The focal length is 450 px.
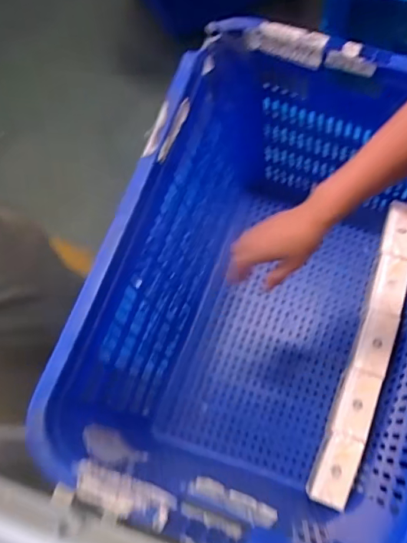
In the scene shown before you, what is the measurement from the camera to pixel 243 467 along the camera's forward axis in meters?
0.818

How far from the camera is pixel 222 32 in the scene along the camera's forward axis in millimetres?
743

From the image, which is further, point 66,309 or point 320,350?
point 66,309

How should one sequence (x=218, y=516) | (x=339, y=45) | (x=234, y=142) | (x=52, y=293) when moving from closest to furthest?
(x=218, y=516) → (x=339, y=45) → (x=234, y=142) → (x=52, y=293)

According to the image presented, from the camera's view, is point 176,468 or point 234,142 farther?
point 234,142

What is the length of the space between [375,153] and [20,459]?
61.7 cm

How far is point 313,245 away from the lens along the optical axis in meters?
0.531

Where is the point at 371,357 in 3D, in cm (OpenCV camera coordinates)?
(30.6, 15.7, 75.9)

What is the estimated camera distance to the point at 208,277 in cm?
95.1

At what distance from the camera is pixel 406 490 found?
1.654 feet

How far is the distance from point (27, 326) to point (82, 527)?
0.567m

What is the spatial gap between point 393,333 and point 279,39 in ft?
1.728

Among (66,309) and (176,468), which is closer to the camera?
(176,468)

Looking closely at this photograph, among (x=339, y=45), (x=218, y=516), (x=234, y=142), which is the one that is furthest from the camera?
(x=234, y=142)

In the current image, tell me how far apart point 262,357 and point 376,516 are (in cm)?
37.2

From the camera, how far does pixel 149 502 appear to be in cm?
51.4

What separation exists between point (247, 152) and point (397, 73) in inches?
15.11

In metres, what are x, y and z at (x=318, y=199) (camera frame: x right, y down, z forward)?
(0.141, -0.083, 0.528)

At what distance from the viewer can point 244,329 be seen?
915 mm

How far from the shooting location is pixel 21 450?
0.667 m

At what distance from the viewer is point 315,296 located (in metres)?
0.910

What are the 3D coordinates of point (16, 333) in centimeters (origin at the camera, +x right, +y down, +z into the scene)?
(-35.3, 13.0, 95.8)

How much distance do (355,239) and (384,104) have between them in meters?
0.303
